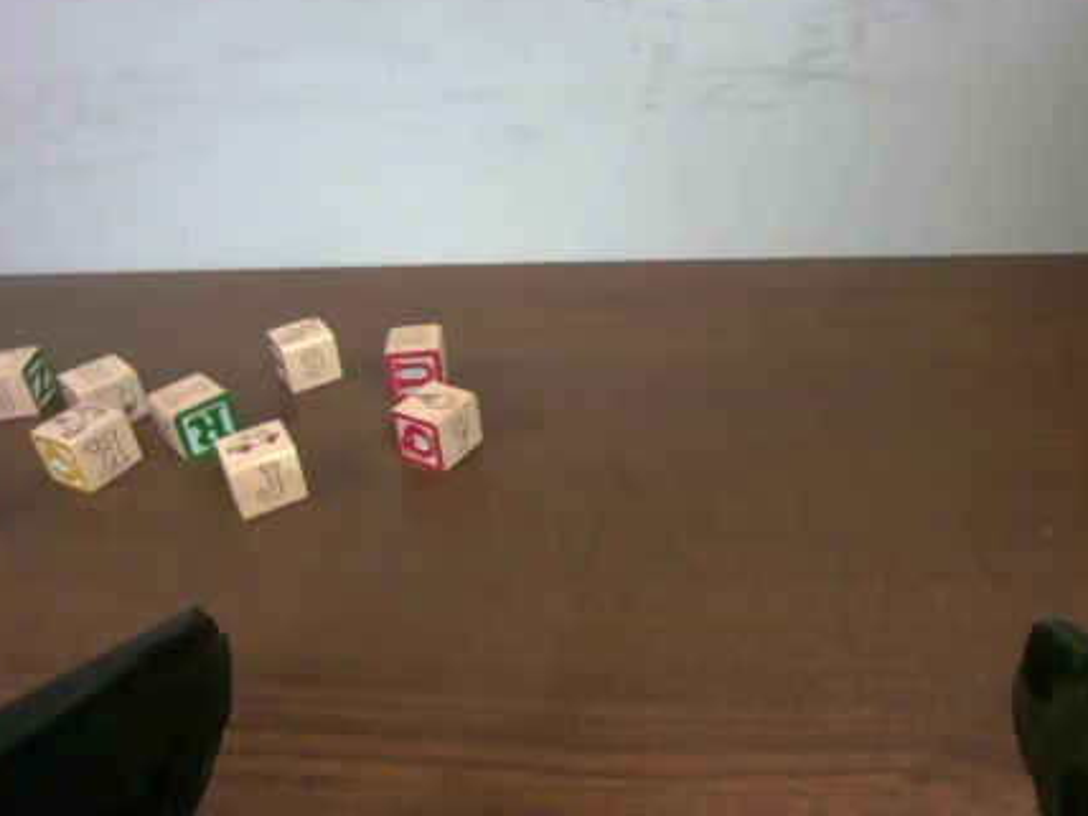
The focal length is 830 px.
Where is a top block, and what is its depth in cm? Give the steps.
Location: (11, 385)
Opposite edges: (6, 349), (15, 417)
Size in pixels = √((15 − 6)² + (417 − 349)²) = 69 px
Actual size ≈ 3.8 cm
Depth = focal length × actual size ÷ size in pixels = 830 × 3.8 ÷ 69 = 45.7 cm
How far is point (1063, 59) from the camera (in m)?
0.56
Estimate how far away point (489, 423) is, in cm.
44.3
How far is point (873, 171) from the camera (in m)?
0.60
